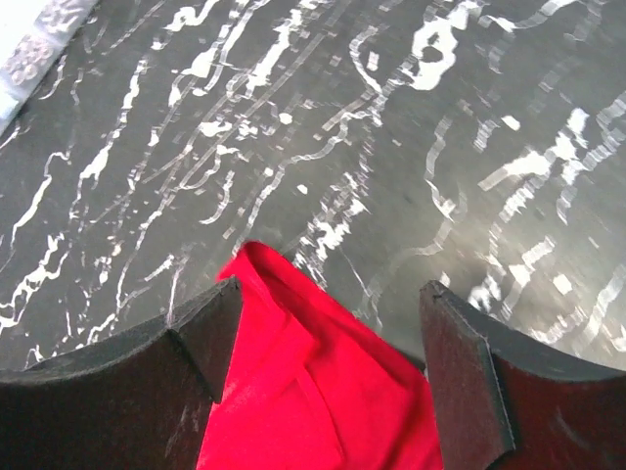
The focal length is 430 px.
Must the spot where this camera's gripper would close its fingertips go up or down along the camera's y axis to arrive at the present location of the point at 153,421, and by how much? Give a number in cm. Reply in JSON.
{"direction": "down", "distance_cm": 1.8}

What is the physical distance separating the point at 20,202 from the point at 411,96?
314 mm

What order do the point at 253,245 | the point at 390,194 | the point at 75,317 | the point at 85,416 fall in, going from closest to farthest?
the point at 85,416 → the point at 390,194 → the point at 253,245 → the point at 75,317

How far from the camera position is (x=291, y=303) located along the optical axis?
253mm

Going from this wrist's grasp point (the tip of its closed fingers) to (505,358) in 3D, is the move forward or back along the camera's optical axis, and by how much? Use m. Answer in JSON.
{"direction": "back", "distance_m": 0.076}

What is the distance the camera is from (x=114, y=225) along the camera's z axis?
316mm

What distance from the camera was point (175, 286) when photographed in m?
0.291

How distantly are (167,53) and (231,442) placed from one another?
268 mm

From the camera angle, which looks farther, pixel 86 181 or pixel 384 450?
pixel 86 181

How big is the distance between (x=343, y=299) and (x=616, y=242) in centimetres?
14.6

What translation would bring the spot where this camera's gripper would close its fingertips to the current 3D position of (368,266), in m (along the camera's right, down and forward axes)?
(0.027, -0.001, 0.095)

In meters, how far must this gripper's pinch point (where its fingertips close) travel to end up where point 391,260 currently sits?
0.099

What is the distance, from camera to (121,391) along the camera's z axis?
7.5cm

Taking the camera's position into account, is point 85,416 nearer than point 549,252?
Yes

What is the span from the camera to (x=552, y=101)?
0.217 meters

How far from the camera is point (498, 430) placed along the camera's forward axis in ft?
0.241

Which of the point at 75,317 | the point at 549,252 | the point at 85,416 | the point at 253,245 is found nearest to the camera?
the point at 85,416

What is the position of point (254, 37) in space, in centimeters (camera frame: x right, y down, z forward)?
(-3.9, -13.3, 29.1)

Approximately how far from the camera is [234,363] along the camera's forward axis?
0.256 meters

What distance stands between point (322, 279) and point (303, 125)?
97 millimetres

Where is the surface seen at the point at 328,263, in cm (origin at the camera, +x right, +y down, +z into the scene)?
(1.0, 1.7, 25.3)

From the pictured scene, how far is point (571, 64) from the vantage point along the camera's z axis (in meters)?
0.215

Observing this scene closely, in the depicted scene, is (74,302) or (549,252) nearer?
(549,252)

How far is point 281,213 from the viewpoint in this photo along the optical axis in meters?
0.269

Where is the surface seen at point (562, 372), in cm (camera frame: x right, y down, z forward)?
(3.9, 2.1, 6.2)

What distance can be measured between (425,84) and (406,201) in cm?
7.0

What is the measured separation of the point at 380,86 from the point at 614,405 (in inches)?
9.31
